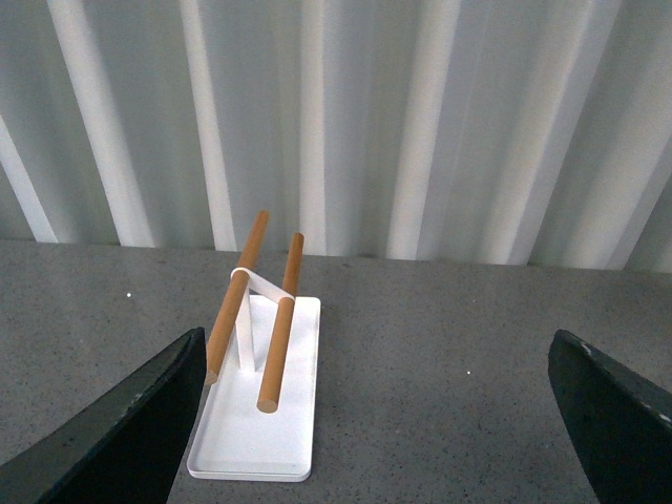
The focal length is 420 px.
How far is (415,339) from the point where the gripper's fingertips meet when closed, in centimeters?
43.5

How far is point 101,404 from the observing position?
0.234 feet

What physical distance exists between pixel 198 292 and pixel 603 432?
1.813 ft

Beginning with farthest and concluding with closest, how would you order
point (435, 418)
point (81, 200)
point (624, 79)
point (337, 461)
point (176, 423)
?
point (81, 200), point (624, 79), point (435, 418), point (337, 461), point (176, 423)

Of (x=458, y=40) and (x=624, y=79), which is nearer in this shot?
(x=458, y=40)

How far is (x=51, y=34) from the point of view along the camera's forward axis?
52.5 centimetres

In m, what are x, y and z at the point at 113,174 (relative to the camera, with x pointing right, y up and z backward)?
(-0.320, 0.121, -0.600)

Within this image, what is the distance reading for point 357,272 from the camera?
647 mm

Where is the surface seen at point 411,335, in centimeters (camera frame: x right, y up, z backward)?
(9.5, -9.7, -52.7)

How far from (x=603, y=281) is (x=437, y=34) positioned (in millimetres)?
462

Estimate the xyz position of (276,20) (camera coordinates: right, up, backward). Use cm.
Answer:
(-7.4, 30.0, -52.4)

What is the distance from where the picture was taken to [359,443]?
0.40 metres

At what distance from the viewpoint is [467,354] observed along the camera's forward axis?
0.50 meters

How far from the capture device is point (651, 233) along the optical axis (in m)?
0.68

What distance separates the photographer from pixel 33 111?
1.881 ft

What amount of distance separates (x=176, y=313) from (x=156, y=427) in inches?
19.52

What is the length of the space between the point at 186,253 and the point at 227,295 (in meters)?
0.34

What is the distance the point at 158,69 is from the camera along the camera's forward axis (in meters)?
0.56

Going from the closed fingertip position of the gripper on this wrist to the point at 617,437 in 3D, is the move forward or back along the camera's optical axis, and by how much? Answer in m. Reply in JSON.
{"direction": "back", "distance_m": 0.024}

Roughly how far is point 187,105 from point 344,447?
48.6cm

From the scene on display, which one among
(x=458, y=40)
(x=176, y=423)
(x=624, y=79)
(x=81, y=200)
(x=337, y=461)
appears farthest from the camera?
(x=81, y=200)

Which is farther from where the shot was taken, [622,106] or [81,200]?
[81,200]

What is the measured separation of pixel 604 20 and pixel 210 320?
59.7 centimetres

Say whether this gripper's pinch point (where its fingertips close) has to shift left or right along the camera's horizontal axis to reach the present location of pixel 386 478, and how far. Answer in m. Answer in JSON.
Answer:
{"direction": "right", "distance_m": 0.036}

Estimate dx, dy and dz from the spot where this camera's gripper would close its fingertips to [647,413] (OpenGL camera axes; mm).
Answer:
(45, -5, 30)

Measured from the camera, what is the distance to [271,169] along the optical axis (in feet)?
2.12

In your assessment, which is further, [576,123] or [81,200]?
[81,200]
